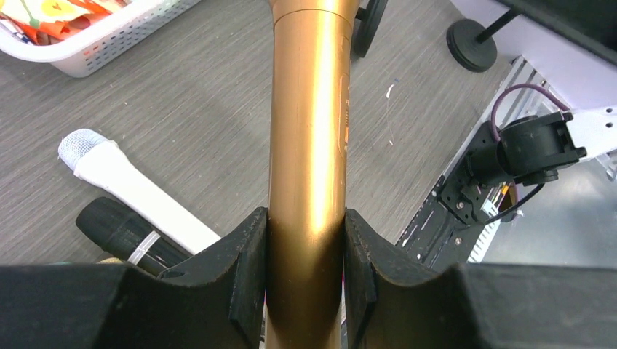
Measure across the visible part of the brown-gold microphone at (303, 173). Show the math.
Real span ≈ 3.1 cm
Edges: (270, 173), (345, 174)
Span in the image = sqrt((345 - 270)^2 + (174 - 173)^2) = 75 px
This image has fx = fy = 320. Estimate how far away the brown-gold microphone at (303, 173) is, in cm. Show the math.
Distance = focal length * real span / span in the image = 320 * 3.1 / 75 = 13.2 cm
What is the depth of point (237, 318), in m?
0.076
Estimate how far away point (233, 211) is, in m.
0.380
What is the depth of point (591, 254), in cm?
56.5
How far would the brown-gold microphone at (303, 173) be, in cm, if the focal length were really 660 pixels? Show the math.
Distance = focal length * real span / span in the image = 660 * 3.1 / 75 = 27.3 cm
